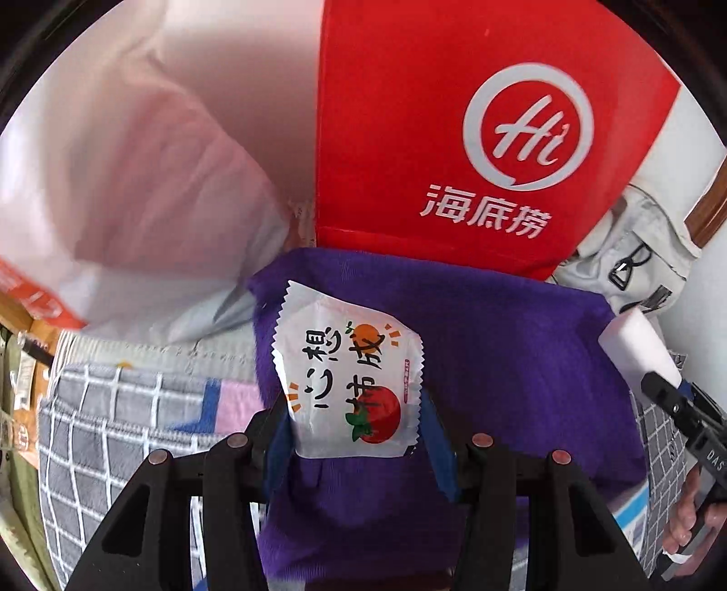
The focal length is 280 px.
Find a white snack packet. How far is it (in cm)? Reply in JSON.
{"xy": [348, 368], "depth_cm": 10.1}
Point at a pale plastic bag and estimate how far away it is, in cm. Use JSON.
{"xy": [136, 182], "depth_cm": 7.0}
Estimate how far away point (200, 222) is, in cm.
11.2
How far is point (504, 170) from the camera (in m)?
0.13
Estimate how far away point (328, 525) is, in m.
0.13
